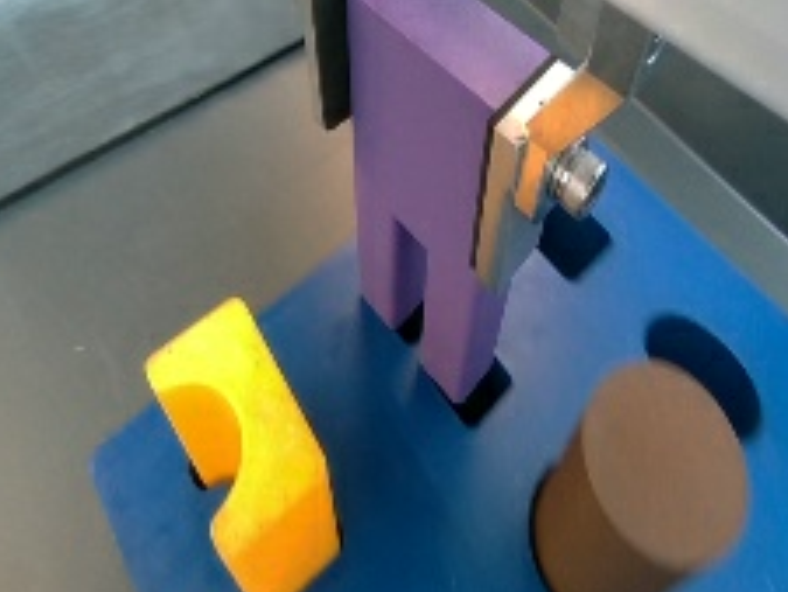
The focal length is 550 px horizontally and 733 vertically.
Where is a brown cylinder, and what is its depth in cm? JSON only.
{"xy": [649, 488], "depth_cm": 13.0}
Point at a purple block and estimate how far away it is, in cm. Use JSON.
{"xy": [432, 68], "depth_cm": 12.0}
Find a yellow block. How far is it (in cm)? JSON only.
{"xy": [222, 387], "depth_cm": 14.0}
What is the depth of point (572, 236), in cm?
24.8
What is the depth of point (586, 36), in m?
0.101
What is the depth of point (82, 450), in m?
0.236
